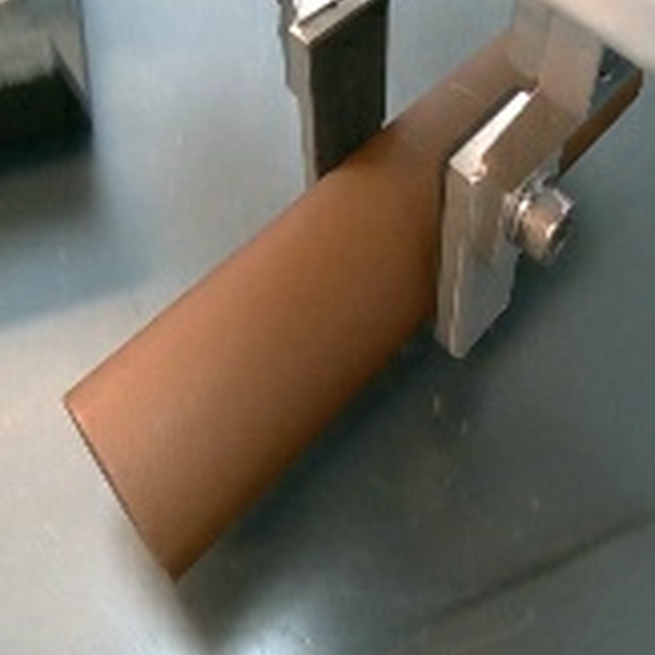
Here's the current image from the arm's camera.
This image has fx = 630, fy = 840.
1. How far off is the surface at (544, 476) from whoever took this picture?
A. 20.0 centimetres B. 10.0 centimetres C. 14.1 centimetres
C.
2. Tell me how far into the scene the surface at (427, 46) sits, measured from the camera.
A. 41.6 centimetres B. 21.7 centimetres C. 152.5 centimetres D. 79.6 centimetres
B.
3. So which is further, the surface at (407, 484) or the surface at (648, 223)?
A. the surface at (648, 223) B. the surface at (407, 484)
A.
4. Looking at this photo, what's the depth of the surface at (371, 162)?
A. 25.6 centimetres B. 14.2 centimetres
B.
